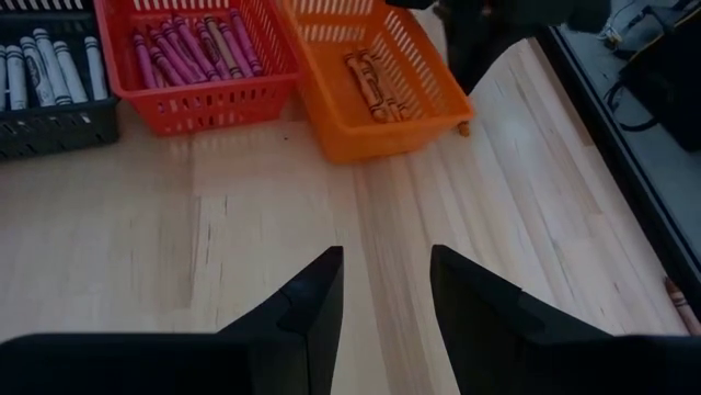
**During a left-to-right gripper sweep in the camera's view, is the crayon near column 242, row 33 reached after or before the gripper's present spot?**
before

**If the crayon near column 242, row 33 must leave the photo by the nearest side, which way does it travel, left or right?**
left

